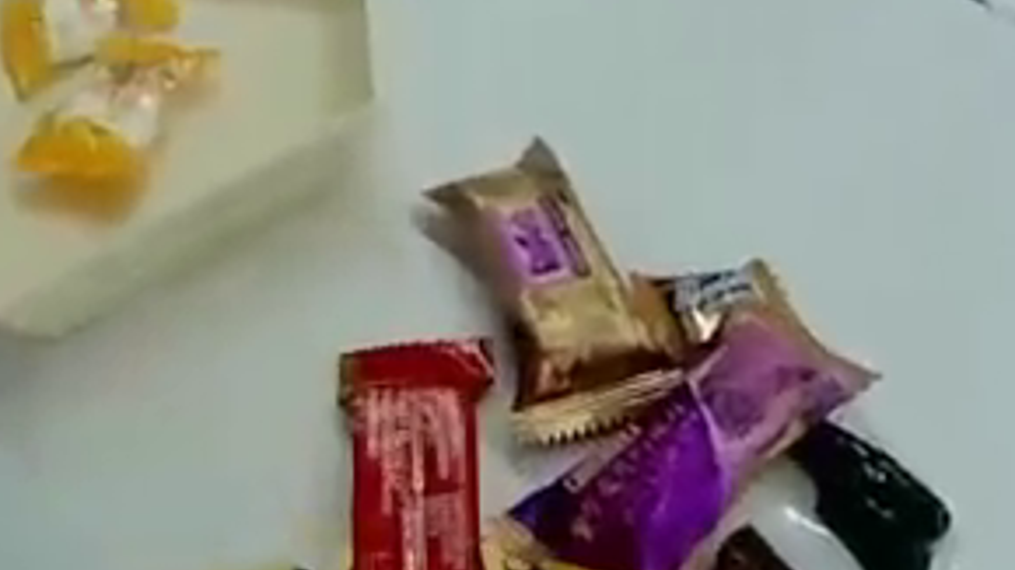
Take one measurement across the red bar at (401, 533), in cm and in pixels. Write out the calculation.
Physical size ≈ 2.4 cm
Opposite edges: (351, 533), (477, 533)
Size in pixels = 477 − 351 = 126 px
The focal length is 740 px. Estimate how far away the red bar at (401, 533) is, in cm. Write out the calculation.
Distance = focal length × physical size ÷ size in pixels = 740 × 2.4 ÷ 126 = 14.1 cm
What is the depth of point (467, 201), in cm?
19.2
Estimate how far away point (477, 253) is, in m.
0.199
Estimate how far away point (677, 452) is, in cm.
13.3
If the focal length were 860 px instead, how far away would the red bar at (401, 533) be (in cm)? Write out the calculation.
Distance = focal length × physical size ÷ size in pixels = 860 × 2.4 ÷ 126 = 16.4 cm
